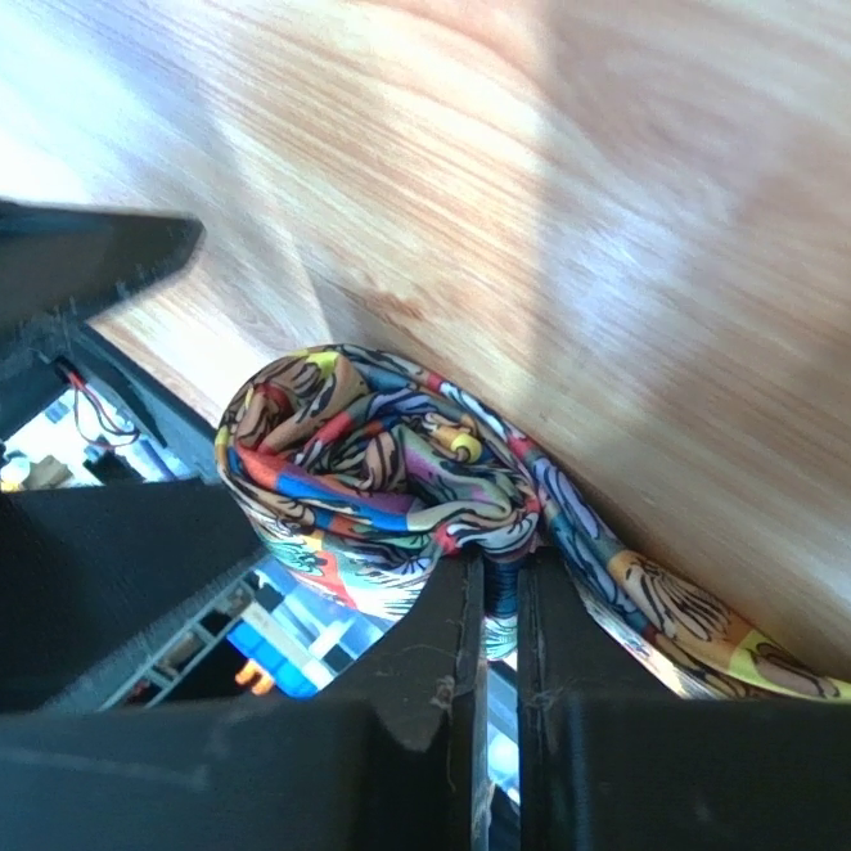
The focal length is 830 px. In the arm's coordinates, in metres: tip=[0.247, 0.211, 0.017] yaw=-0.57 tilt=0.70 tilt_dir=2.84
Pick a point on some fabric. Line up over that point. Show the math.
Fabric: pixel (383, 473)
Going straight down, the gripper lands at: (549, 510)
Error right in the picture ≈ -0.020 m
Error up in the picture ≈ 0.019 m
Picture right, in the arm's axes = (cos(yaw), sin(yaw)) = (cos(-0.57), sin(-0.57)) = (0.842, -0.540)
Picture up, in the arm's axes = (-sin(yaw), cos(yaw)) = (0.540, 0.842)
Move = error right × picture right + error up × picture up = -0.020 × (0.842, -0.540) + 0.019 × (0.540, 0.842) = (-0.007, 0.027) m
Goal = tip + move = (0.247, 0.211) + (-0.007, 0.027) = (0.240, 0.238) m
Distance to move = √((-0.007)² + 0.027²) = 0.028 m
Lined up before the move (within 0.02 m)? 0.028 ≥ 0.02, so no
